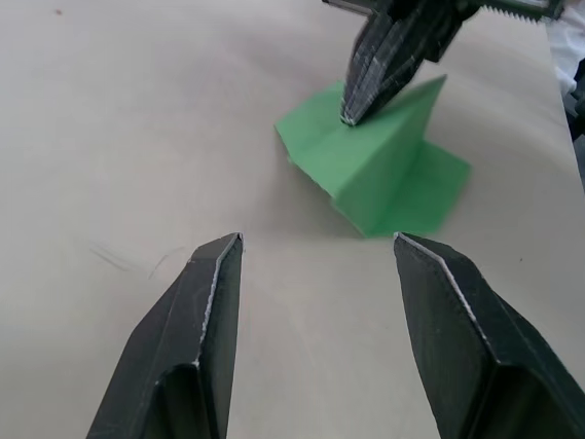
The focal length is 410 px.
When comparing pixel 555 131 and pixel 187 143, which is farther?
pixel 555 131

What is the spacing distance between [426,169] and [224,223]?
12.5 centimetres

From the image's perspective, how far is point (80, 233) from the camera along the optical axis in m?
0.152

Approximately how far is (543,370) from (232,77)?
8.84 inches

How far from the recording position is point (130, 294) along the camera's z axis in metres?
0.142

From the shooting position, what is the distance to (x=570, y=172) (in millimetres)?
281

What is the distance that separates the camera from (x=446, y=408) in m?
0.071

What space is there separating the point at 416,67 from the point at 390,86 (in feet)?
0.055

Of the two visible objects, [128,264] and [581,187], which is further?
[581,187]

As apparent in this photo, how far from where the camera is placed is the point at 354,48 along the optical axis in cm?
19.2

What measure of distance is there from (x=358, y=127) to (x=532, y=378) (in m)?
0.150

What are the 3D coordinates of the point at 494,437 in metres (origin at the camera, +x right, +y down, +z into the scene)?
(0.032, 0.034, 0.064)

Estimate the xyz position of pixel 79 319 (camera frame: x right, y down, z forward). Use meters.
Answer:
(-0.071, 0.033, 0.132)

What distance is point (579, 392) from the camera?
57mm

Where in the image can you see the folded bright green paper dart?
[368, 166]

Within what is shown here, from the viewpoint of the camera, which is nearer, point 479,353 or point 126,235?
point 479,353

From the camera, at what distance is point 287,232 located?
0.587 feet

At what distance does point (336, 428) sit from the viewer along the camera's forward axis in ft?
0.433
